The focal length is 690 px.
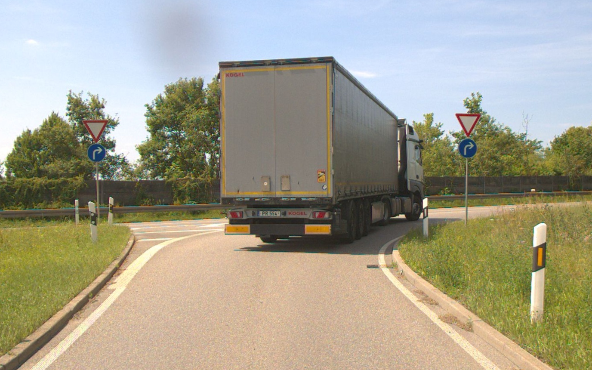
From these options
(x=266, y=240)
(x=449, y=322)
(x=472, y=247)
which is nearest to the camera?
(x=449, y=322)

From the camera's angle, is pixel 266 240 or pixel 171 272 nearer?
pixel 171 272

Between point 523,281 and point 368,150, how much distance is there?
11296 mm

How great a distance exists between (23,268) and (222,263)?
11.3 feet

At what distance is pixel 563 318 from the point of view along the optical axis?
691 cm

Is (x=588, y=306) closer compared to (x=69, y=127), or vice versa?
(x=588, y=306)

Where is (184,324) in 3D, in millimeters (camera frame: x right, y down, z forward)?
(-1201, 1434, 7554)

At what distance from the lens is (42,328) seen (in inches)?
266

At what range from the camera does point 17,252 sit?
1335 centimetres

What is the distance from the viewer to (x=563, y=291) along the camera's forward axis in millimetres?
8909

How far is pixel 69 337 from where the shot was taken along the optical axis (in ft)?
22.3

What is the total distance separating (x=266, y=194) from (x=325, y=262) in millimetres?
2314

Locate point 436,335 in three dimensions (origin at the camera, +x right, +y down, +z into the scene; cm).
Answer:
(140, 142, 688)

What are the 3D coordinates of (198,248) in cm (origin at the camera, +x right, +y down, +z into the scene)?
(-224, 138, 1598)

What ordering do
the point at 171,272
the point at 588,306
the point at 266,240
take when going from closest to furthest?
the point at 588,306 < the point at 171,272 < the point at 266,240

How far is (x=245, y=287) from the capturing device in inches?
399

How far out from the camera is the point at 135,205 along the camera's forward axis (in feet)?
119

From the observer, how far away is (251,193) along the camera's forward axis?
1478 centimetres

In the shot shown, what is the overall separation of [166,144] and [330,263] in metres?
38.5

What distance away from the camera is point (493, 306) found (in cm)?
763

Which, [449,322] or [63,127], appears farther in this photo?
[63,127]

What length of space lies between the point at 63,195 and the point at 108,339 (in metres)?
28.9

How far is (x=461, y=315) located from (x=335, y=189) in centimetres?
694
